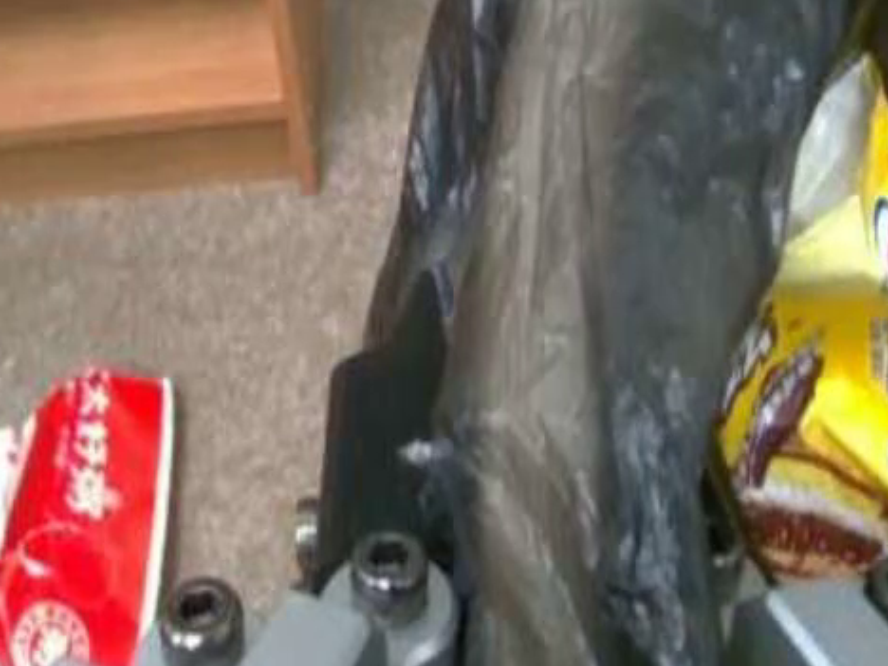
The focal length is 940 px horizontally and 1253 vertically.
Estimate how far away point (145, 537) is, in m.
0.55
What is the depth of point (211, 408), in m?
0.61
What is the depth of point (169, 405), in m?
0.59
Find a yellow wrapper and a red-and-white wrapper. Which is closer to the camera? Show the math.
Yellow wrapper: pixel (871, 395), depth ≈ 24.7 cm
Red-and-white wrapper: pixel (74, 575), depth ≈ 51.8 cm
Comparison: 24.7 < 51.8
Closer to the camera: yellow wrapper
